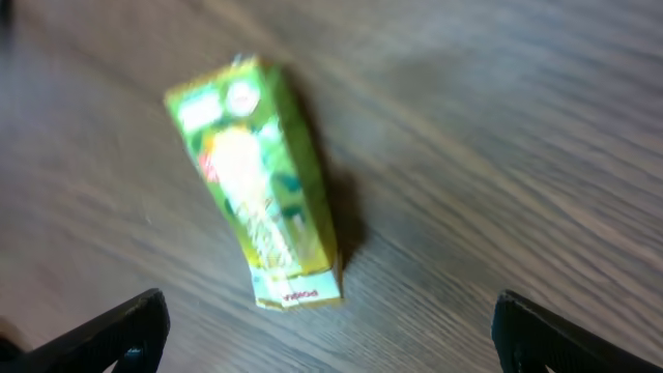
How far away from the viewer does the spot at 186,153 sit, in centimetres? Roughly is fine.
22 cm
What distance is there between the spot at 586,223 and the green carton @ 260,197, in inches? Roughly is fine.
7 in
